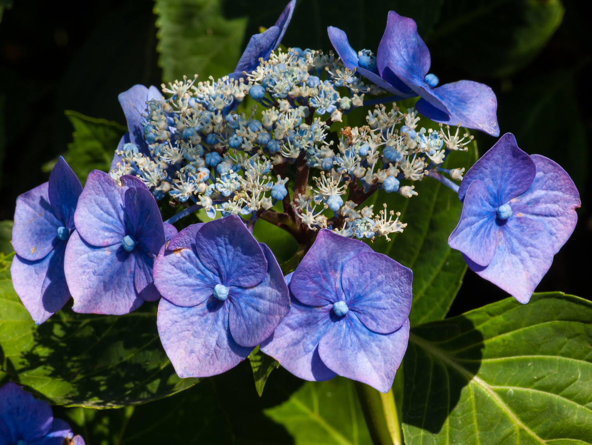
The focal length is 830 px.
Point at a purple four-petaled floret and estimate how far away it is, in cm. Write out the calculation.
Pixel: (418, 78)
Opposite edges: (329, 27), (498, 127)
Span in the image = √((498 - 329)² + (127 - 27)²) = 196 px
True span ≈ 4.3 cm
Depth = focal length · true span / span in the image = 830 · 4.3 / 196 = 18.2 cm
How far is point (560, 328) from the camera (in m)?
0.199
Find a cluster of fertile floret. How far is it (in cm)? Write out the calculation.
Pixel: (279, 139)
Opposite edges: (125, 146), (460, 148)
Span in the image = √((460 - 125)² + (148 - 146)²) = 335 px
True span ≈ 7.2 cm
Depth = focal length · true span / span in the image = 830 · 7.2 / 335 = 17.8 cm
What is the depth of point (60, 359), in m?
0.209
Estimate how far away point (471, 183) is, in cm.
16.8
